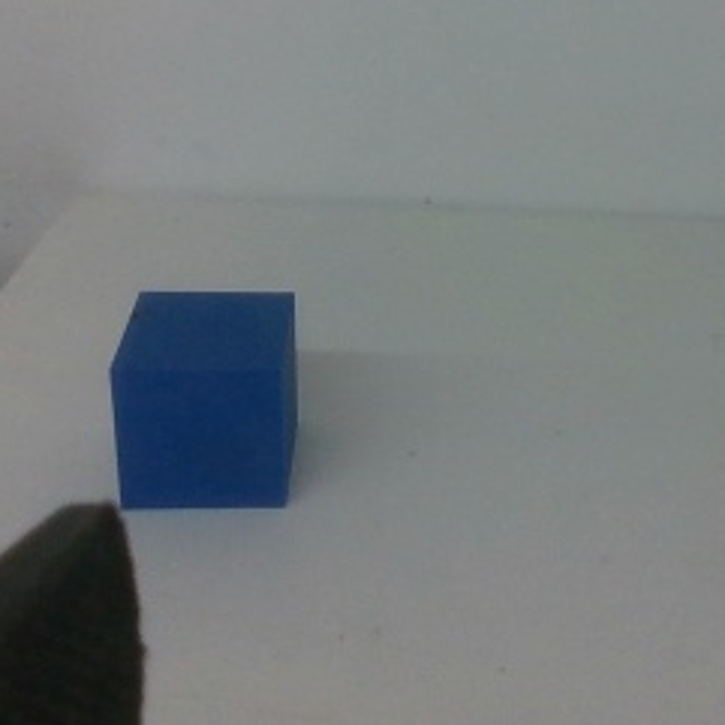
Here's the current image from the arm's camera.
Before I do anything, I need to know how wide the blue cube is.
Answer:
Approximately 0.055 m.
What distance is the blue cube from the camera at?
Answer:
Approximately 0.418 m.
